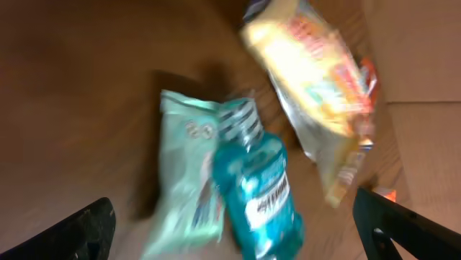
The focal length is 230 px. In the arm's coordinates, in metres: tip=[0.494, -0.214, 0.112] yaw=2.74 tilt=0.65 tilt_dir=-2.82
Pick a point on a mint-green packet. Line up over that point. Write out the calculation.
Mint-green packet: at (188, 224)
Going straight down, the gripper lands at: (166, 173)
Error right in the image ≈ 0.017 m
Error up in the image ≈ -0.042 m
Image right, in the arm's axes = (cos(yaw), sin(yaw)) = (cos(2.74), sin(2.74)) = (-0.920, 0.391)
Image up, in the arm's axes = (-sin(yaw), cos(yaw)) = (-0.391, -0.920)
Move = error right × image right + error up × image up = 0.017 × (-0.920, 0.391) + (-0.042) × (-0.391, -0.920) = (0.001, 0.045) m
New position = tip + move = (0.494, -0.214) + (0.001, 0.045) = (0.495, -0.169) m
Length of the move = √(0.001² + 0.045²) = 0.045 m
Lined up before the move (within 0.02 m)? 0.045 ≥ 0.02, so no
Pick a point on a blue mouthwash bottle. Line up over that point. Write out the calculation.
Blue mouthwash bottle: at (250, 155)
Going straight down, the gripper lands at: (166, 173)
Error right in the image ≈ 0.071 m
Error up in the image ≈ 0.010 m
Image right, in the arm's axes = (cos(yaw), sin(yaw)) = (cos(2.74), sin(2.74)) = (-0.920, 0.391)
Image up, in the arm's axes = (-sin(yaw), cos(yaw)) = (-0.391, -0.920)
Move = error right × image right + error up × image up = 0.071 × (-0.920, 0.391) + 0.010 × (-0.391, -0.920) = (-0.069, 0.019) m
New position = tip + move = (0.494, -0.214) + (-0.069, 0.019) = (0.425, -0.195) m
Length of the move = √((-0.069)² + 0.019²) = 0.072 m
Lined up before the move (within 0.02 m)? 0.072 ≥ 0.02, so no
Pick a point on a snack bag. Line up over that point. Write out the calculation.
Snack bag: at (293, 42)
Going straight down, the gripper lands at: (166, 173)
Error right in the image ≈ 0.079 m
Error up in the image ≈ 0.096 m
Image right, in the arm's axes = (cos(yaw), sin(yaw)) = (cos(2.74), sin(2.74)) = (-0.920, 0.391)
Image up, in the arm's axes = (-sin(yaw), cos(yaw)) = (-0.391, -0.920)
Move = error right × image right + error up × image up = 0.079 × (-0.920, 0.391) + 0.096 × (-0.391, -0.920) = (-0.110, -0.057) m
New position = tip + move = (0.494, -0.214) + (-0.110, -0.057) = (0.384, -0.271) m
Length of the move = √((-0.110)² + (-0.057)²) = 0.124 m
Lined up before the move (within 0.02 m)? 0.124 ≥ 0.02, so no
